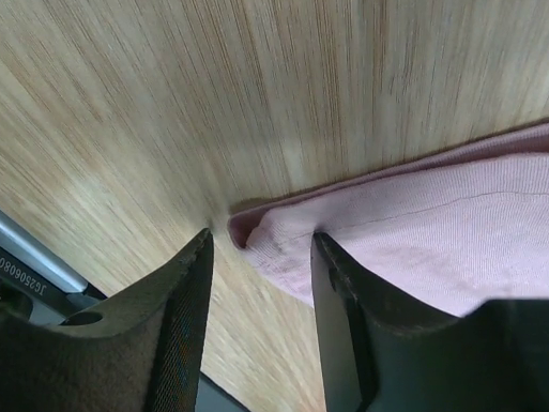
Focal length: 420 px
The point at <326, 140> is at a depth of 11.3cm.
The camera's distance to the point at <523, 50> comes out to 9.0cm.
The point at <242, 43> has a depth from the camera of 8.9cm.
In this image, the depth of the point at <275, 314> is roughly 21.5cm.
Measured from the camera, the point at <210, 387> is 35.1cm away.
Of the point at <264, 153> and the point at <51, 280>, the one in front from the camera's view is the point at <264, 153>.
